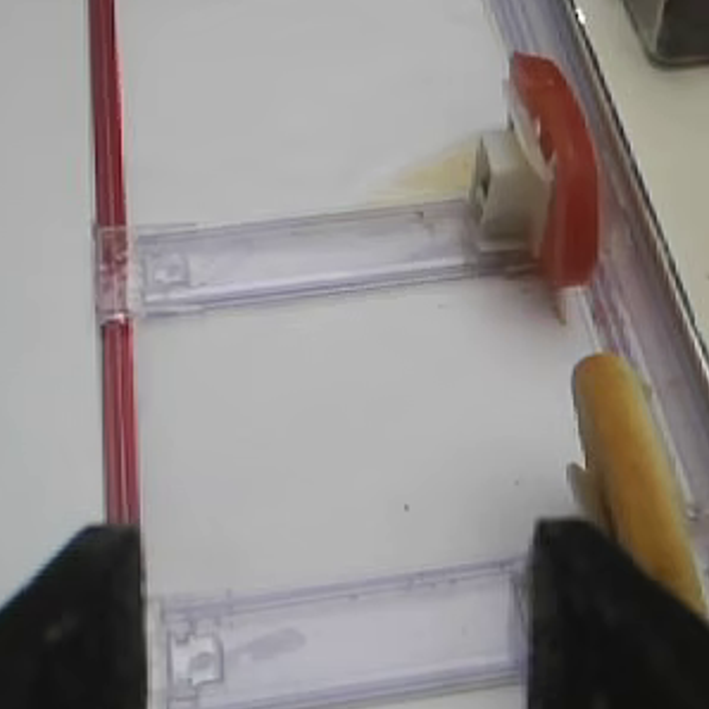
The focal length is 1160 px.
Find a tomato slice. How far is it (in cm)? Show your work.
Position in the image: (569, 246)
Edge pixels: (543, 59), (578, 284)
Apparent size = √((578 - 543)² + (284 - 59)²) = 228 px
Actual size ≈ 7.7 cm
Distance = focal length · actual size / apparent size = 1160 · 7.7 / 228 = 39.2 cm
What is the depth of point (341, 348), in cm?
39.3
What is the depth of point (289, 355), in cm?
39.2
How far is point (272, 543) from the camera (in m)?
0.355
